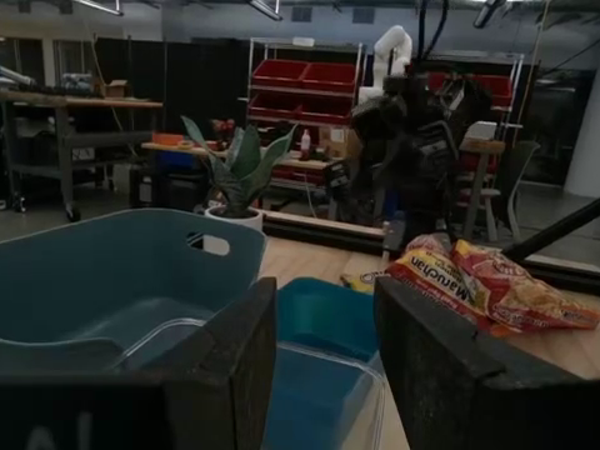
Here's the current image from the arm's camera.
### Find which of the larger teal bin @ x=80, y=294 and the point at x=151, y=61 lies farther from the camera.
The point at x=151, y=61.

